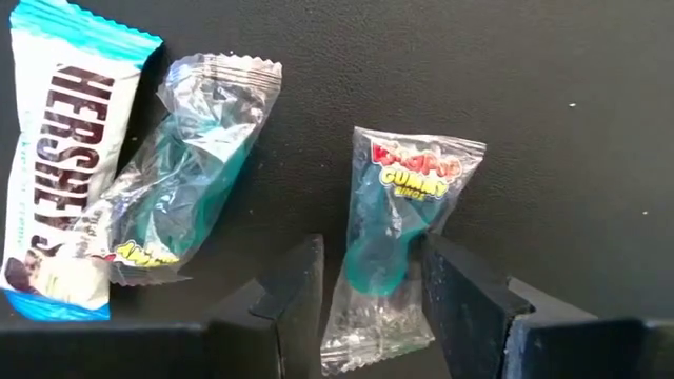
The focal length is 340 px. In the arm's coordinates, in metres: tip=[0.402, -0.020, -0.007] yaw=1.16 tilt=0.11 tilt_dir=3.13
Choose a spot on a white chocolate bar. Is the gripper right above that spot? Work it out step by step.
White chocolate bar: at (63, 158)
Spot straight below the gripper: (376, 247)
Gap right in the picture ~ -0.083 m
Gap up in the picture ~ 0.032 m
Picture right, in the arm's axes = (cos(yaw), sin(yaw)) = (cos(1.16), sin(1.16)) = (0.399, 0.917)
Picture up, in the arm's axes = (-sin(yaw), cos(yaw)) = (-0.917, 0.399)
Move = gap right * picture right + gap up * picture up = -0.083 * (0.399, 0.917) + 0.032 * (-0.917, 0.399) = (-0.062, -0.063) m
Target = tip + move = (0.402, -0.020) + (-0.062, -0.063) = (0.340, -0.083) m
Distance to move = sqrt((-0.062)**2 + (-0.063)**2) = 0.088 m
Lined up (within 0.02 m)? 0.088 >= 0.02, so no
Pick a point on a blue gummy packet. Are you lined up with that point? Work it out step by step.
Blue gummy packet: at (398, 227)
Spot straight below the gripper: (376, 247)
Gap right in the picture ~ 0.006 m
Gap up in the picture ~ 0.011 m
Picture right, in the arm's axes = (cos(yaw), sin(yaw)) = (cos(1.16), sin(1.16)) = (0.399, 0.917)
Picture up, in the arm's axes = (-sin(yaw), cos(yaw)) = (-0.917, 0.399)
Move = gap right * picture right + gap up * picture up = 0.006 * (0.399, 0.917) + 0.011 * (-0.917, 0.399) = (-0.008, 0.010) m
Target = tip + move = (0.402, -0.020) + (-0.008, 0.010) = (0.394, -0.010) m
Distance to move = sqrt((-0.008)**2 + 0.010**2) = 0.013 m
Lined up (within 0.02 m)? 0.013 < 0.02, so yes
